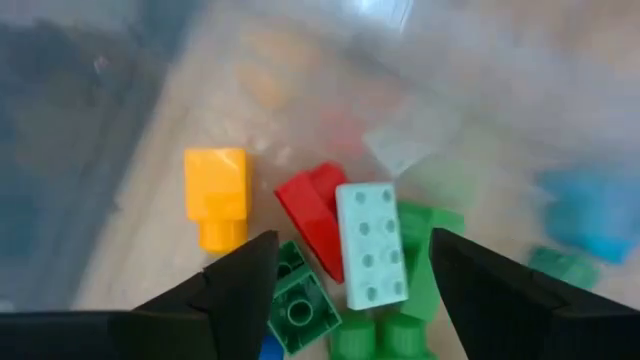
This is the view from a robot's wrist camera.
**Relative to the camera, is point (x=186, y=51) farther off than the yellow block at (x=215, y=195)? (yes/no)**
yes

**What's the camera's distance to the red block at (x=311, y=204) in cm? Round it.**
roughly 18 centimeters

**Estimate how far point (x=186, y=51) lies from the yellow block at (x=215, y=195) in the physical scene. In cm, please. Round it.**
roughly 10 centimeters

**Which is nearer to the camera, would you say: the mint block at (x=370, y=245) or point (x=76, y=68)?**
the mint block at (x=370, y=245)

